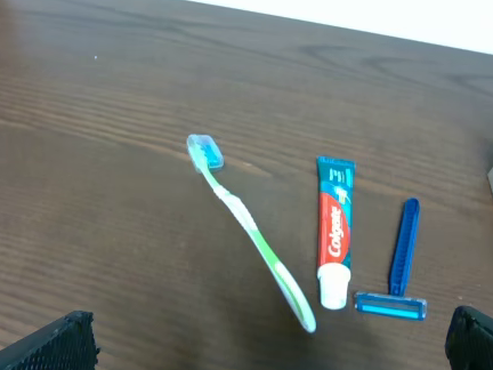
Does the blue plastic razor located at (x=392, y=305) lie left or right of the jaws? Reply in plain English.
Compared with the jaws, the blue plastic razor located at (x=392, y=305) is off to the right.

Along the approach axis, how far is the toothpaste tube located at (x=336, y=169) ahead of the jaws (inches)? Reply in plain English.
Only counting the approach direction, the toothpaste tube located at (x=336, y=169) is forward of the fingertip plane by 8.9 inches.

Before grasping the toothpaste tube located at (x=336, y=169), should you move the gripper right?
Yes

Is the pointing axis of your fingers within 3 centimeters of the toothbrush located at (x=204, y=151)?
No

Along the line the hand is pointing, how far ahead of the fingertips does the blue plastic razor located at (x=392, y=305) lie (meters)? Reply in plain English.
Along the gripper's pointing direction, the blue plastic razor located at (x=392, y=305) lies ahead of the fingertips by 0.116 meters.

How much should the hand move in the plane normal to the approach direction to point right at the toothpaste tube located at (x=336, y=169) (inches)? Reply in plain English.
To center the toothpaste tube located at (x=336, y=169) on the tool axis, the gripper moves 2.4 inches right and 1.8 inches down.

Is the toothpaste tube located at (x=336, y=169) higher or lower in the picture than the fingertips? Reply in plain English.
The toothpaste tube located at (x=336, y=169) is higher in the picture.

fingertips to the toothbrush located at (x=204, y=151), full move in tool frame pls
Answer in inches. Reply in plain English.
In the end effector's frame, the offset from the fingertips to the toothbrush located at (x=204, y=151) is 2.0 inches left, 1.2 inches down and 9.1 inches forward.

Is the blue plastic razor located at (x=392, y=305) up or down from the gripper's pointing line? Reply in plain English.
In gripper coordinates, pointing straight at the blue plastic razor located at (x=392, y=305) requires the gripper to move down.

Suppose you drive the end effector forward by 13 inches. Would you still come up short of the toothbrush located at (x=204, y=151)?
No

